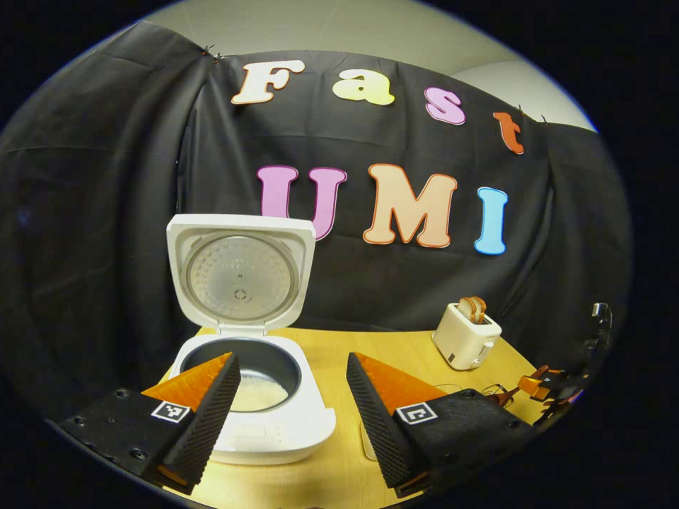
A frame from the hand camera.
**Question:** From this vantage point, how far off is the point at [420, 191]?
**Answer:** 0.687 metres from the camera.

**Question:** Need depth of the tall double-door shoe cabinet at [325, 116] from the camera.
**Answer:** No tall double-door shoe cabinet in view, so I can't say.

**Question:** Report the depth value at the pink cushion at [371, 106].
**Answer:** I can't see the pink cushion here.

